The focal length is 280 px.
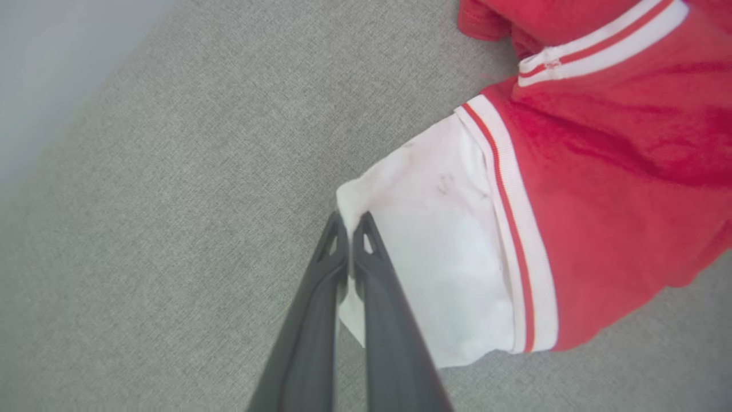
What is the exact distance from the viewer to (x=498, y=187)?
142 mm

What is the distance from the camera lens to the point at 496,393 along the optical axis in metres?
0.15

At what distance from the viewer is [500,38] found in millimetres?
173

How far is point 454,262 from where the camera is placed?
0.457ft

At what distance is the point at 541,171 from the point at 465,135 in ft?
0.14

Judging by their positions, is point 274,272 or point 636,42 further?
point 274,272

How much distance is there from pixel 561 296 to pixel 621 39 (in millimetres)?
113

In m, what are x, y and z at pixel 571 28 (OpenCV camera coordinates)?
(0.092, -0.076, 0.122)

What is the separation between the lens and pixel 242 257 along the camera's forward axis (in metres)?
0.17

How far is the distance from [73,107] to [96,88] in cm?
2.7

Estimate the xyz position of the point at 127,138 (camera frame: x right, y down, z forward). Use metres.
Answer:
(-0.173, -0.042, 0.196)

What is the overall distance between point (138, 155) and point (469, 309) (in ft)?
0.77

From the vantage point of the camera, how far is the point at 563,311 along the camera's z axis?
0.13 metres

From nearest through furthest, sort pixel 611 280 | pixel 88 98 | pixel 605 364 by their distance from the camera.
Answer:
pixel 611 280 < pixel 605 364 < pixel 88 98

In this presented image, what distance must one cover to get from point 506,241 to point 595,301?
0.159 feet

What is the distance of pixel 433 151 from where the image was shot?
0.491 feet

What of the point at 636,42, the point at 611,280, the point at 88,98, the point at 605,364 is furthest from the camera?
the point at 88,98

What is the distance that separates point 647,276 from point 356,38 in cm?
20.8

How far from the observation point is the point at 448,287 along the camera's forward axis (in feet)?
0.45

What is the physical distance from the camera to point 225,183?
0.18 meters

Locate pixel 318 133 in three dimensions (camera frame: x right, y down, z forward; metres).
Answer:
(-0.030, -0.040, 0.177)

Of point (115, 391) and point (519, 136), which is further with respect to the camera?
point (115, 391)

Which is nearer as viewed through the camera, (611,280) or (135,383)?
(611,280)
